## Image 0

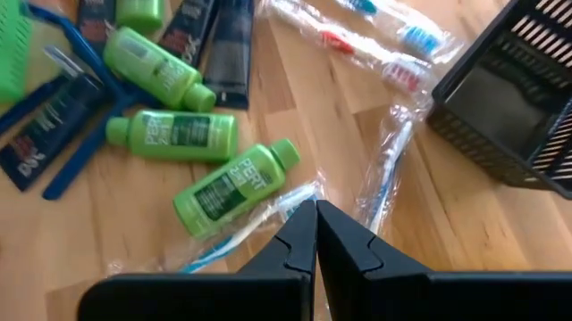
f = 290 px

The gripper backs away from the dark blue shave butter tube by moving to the right.
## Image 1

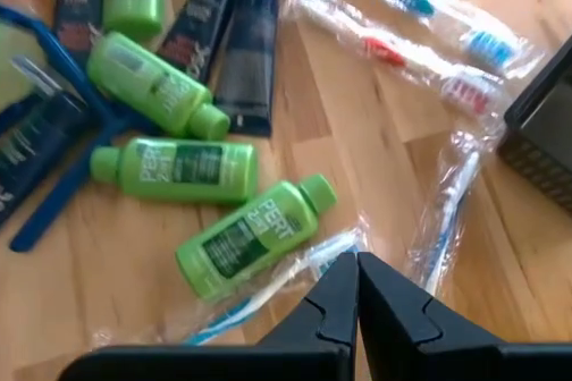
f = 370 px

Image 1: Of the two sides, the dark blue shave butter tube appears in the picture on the left.
